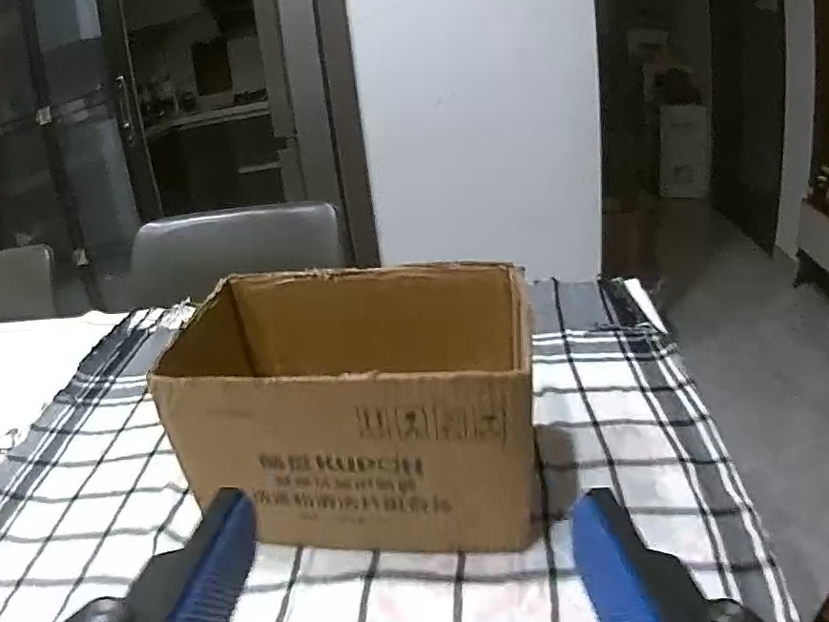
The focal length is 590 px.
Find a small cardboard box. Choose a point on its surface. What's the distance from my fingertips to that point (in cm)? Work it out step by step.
Where the fingertips would meet: at (419, 499), depth ≈ 12.9 cm
Small cardboard box: at (365, 405), depth ≈ 32.1 cm
Forward = object depth - fingertip depth = 32.1 - 12.9 = 19.2 cm
Right of the fingertips ≈ -2.8 cm
Down from the fingertips ≈ 0.1 cm
Straight-line distance = √(forward² + right² + down²) = √(19.2² + (-2.8)² + 0.1²) = 19.4 cm
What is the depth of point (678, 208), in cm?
316.4
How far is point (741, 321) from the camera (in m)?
1.997
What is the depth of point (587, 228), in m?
1.485
